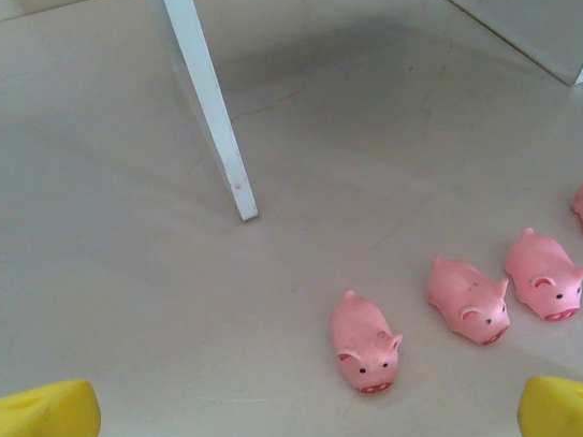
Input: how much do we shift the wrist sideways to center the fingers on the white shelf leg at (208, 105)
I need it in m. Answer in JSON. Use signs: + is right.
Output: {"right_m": -0.049}
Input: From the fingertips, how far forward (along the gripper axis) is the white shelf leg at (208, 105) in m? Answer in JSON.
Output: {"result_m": 0.153}
